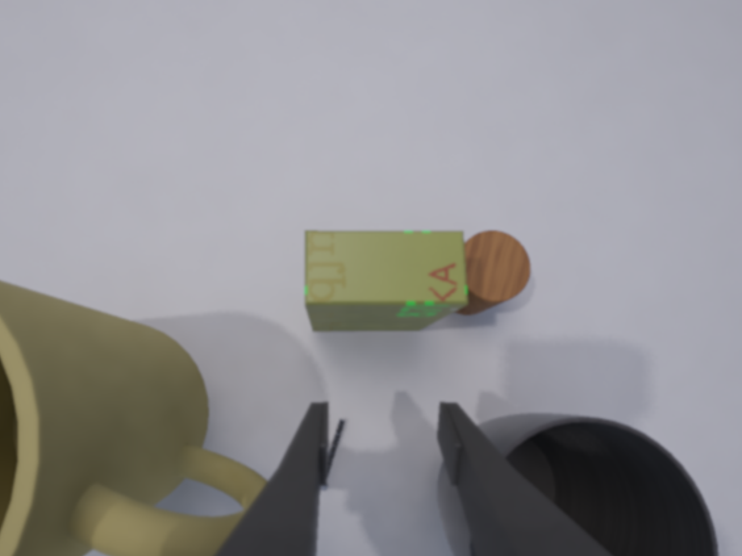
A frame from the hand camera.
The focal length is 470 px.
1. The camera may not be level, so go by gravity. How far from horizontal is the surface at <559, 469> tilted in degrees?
About 75 degrees.
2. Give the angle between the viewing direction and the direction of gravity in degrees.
About 14 degrees.
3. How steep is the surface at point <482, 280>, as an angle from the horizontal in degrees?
About 0 degrees.
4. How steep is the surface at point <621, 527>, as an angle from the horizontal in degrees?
About 84 degrees.
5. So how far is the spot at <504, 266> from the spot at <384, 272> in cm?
About 5.7 cm.
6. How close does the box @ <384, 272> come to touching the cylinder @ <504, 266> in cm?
About 0.8 cm.
